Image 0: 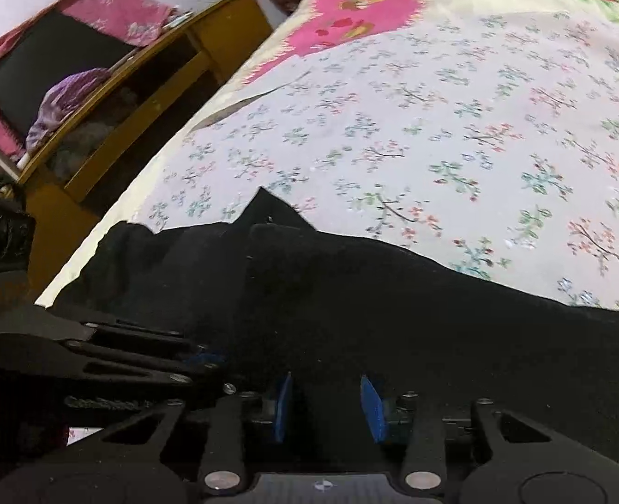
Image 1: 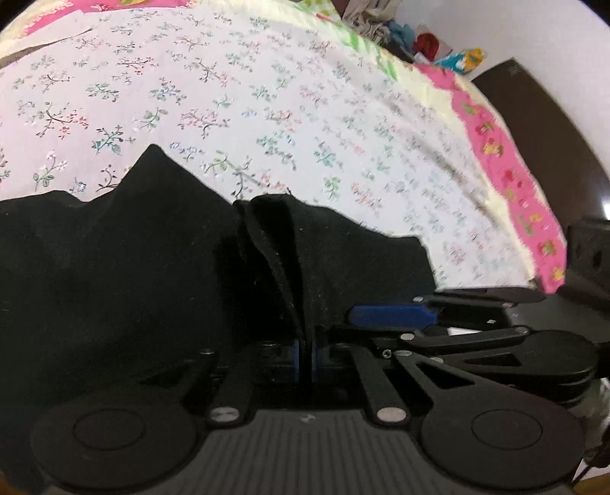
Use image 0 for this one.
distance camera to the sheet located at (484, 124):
11.6 in
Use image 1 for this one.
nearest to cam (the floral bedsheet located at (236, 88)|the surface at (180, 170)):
the surface at (180, 170)
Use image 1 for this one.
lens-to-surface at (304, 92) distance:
15.0 in
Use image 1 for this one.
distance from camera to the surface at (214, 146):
9.6 in
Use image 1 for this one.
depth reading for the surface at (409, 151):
20.1 in
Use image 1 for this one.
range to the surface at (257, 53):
14.5 in
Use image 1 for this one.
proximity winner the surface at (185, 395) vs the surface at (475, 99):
the surface at (185, 395)
